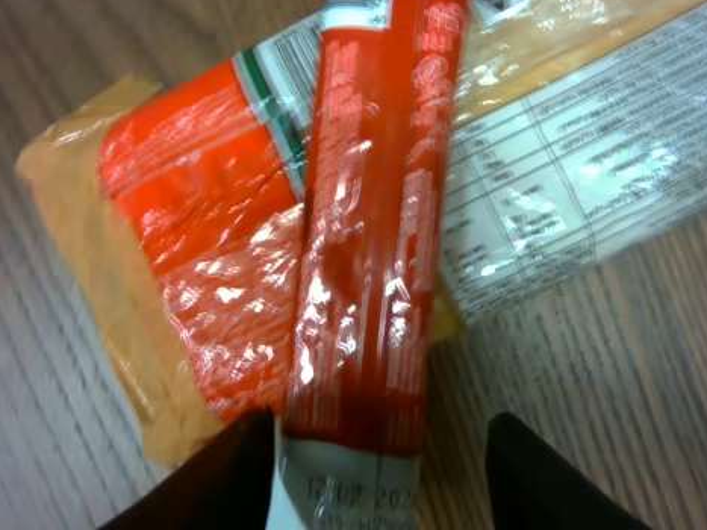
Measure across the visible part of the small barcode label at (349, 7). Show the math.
True span ≈ 1.3 cm
Opposite edges: (326, 7), (391, 7)
Span in the image = 391 − 326 = 65 px
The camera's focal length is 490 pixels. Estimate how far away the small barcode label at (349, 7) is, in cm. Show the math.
Distance = focal length × true span ÷ span in the image = 490 × 1.3 ÷ 65 = 9.8 cm
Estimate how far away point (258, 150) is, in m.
0.108
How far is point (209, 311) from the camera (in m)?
0.105
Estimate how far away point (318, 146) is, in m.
0.098
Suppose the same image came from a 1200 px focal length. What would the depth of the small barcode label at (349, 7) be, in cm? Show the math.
Distance = focal length × true span ÷ span in the image = 1200 × 1.3 ÷ 65 = 24.0 cm
